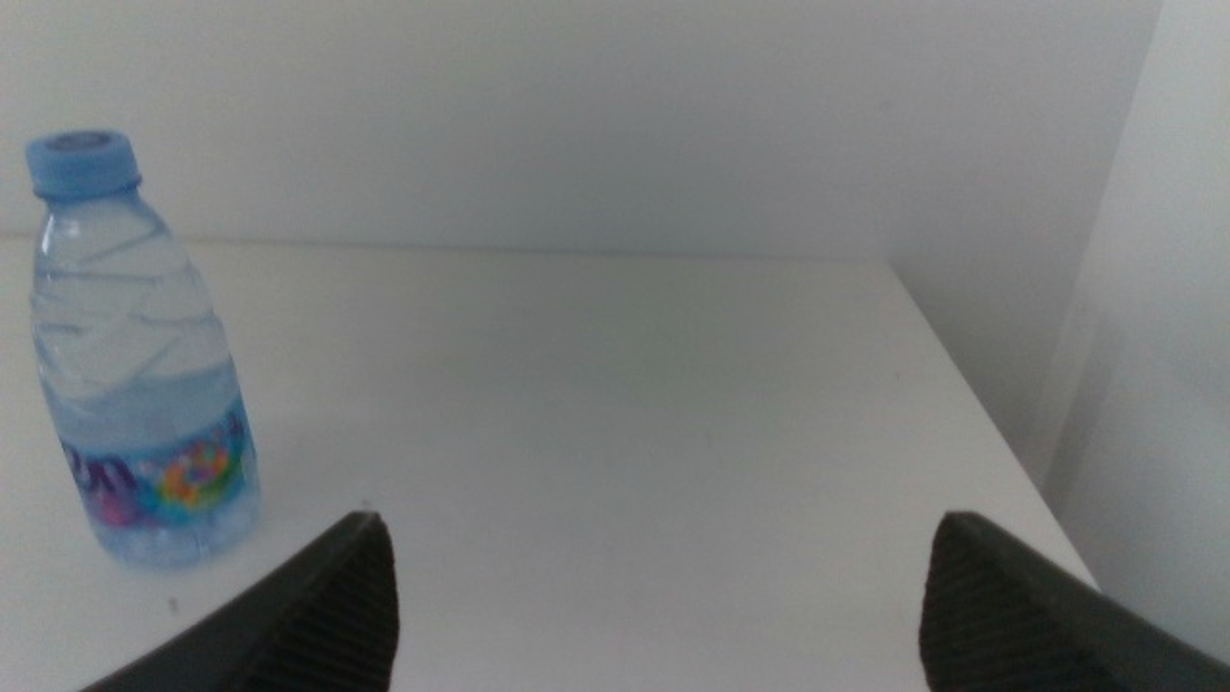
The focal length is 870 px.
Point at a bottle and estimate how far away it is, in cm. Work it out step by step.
Pixel: (139, 377)
Endpoints: (65, 133), (193, 562)
Size in pixels = √((193 − 65)² + (562 − 133)²) = 448 px
Real size ≈ 16.8 cm
Distance = focal length × real size ÷ size in pixels = 870 × 16.8 ÷ 448 = 32.6 cm
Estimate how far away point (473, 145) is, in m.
0.605
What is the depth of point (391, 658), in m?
0.116
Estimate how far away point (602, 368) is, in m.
0.507
